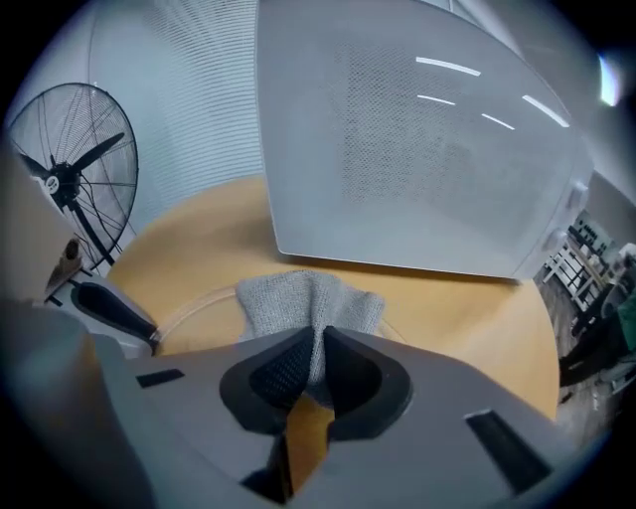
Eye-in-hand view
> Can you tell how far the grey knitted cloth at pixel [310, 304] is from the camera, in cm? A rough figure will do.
About 11 cm from the camera.
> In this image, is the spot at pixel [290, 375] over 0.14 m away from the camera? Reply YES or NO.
NO
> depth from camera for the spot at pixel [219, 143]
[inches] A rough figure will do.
About 21 in from the camera.
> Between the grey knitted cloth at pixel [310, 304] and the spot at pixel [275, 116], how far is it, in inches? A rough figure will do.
6 in
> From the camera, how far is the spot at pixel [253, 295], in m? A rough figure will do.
Around 0.12 m.
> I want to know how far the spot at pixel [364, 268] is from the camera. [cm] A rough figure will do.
Somewhere near 17 cm.
